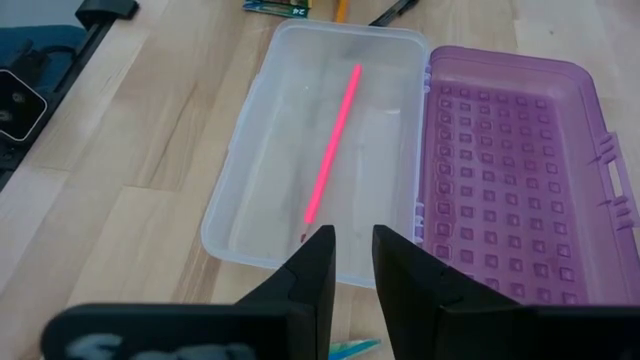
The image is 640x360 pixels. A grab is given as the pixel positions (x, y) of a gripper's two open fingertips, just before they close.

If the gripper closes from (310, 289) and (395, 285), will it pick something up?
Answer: Yes

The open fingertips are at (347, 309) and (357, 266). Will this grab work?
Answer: Yes

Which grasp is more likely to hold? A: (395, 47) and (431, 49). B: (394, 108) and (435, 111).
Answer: B

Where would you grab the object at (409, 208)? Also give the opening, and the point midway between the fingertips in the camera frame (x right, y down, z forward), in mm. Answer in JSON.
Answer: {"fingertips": [[390, 152], [427, 157]], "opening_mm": 29, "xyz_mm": [68, -21, 255]}

